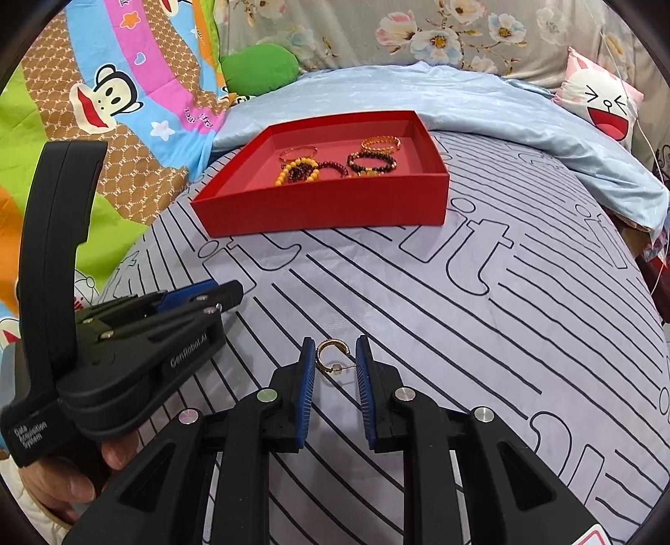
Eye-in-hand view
Q1. Could you estimate how far the spot at (156, 182) is from the camera?
A1. 15.4 inches

Q2. Distance from camera: which is greater, the spot at (392, 431) or the spot at (248, 297)?
A2. the spot at (248, 297)

Q3. Does the gap between the lens and the spot at (461, 90) exceed 40 inches?
A3. no

